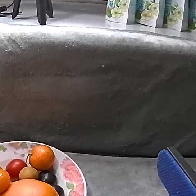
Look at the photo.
Question: i need the depth for pixel [8, 96]
(in metres)
Answer: Roughly 0.315 meters from the viewpoint.

Question: Give the depth of pixel [14, 114] relative to the camera. (in metres)
Answer: Roughly 0.332 meters from the viewpoint.

Question: What's the distance from my viewpoint to pixel [91, 110] in metres?
Answer: Looks like 0.332 meters.

Question: Checking: how far is pixel [77, 15] from my camera right now in metres?
Answer: Its depth is about 0.507 meters.

Question: Of pixel [151, 15] and pixel [132, 130], which lies nearer to the camera?
Answer: Pixel [132, 130], I think.

Question: What's the 3D distance pixel [95, 134] to pixel [151, 15] in metres?
Answer: Close to 0.273 meters.

Question: How much is the distance from pixel [8, 96] to pixel [77, 15] in metres?
Answer: I get 0.290 meters.

